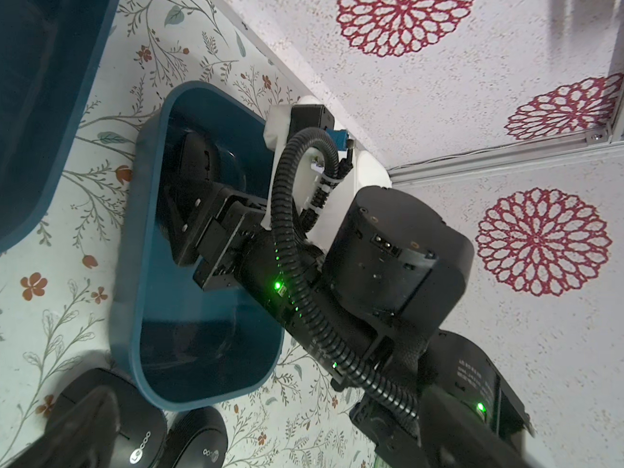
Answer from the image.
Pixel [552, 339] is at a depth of 691 mm.
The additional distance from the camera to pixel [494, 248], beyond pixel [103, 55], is 519 mm.
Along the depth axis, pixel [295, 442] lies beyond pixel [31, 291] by 247 mm.
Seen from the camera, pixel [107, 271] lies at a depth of 243 mm.
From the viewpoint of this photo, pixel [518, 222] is 752 mm away.
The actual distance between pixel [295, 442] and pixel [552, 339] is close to 548 mm.
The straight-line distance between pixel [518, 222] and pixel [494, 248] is 69 mm.
